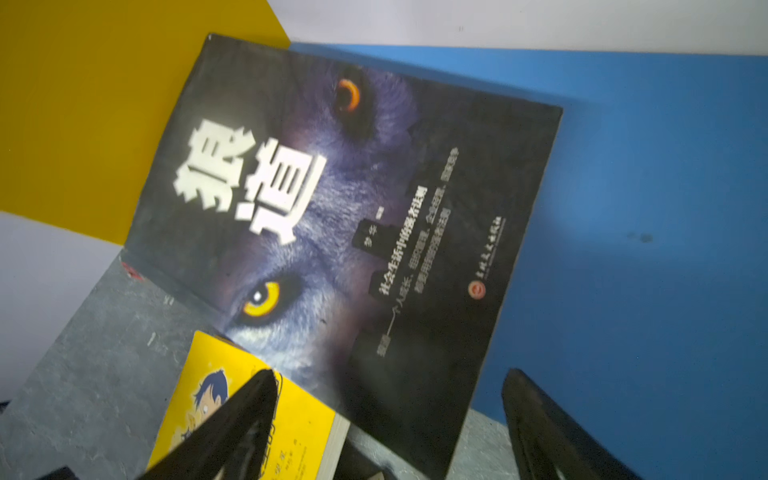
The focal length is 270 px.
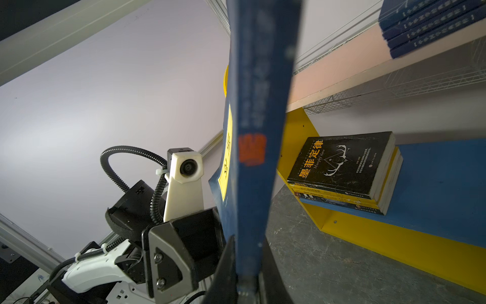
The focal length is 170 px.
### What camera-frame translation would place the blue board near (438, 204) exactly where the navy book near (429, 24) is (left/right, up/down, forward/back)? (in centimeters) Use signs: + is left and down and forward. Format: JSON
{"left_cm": 17.3, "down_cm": -17.9, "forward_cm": -14.7}

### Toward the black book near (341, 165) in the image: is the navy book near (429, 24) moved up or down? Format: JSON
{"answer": "down"}

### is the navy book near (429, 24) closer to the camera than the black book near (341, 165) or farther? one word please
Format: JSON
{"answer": "closer"}

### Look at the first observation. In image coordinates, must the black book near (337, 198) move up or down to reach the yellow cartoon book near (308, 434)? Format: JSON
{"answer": "down"}

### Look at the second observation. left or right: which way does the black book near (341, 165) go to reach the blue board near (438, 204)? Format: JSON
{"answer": "right"}

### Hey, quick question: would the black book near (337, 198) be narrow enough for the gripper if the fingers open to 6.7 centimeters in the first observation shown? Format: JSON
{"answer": false}

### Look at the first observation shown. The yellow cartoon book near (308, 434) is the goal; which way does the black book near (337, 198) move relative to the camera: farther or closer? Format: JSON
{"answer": "farther"}

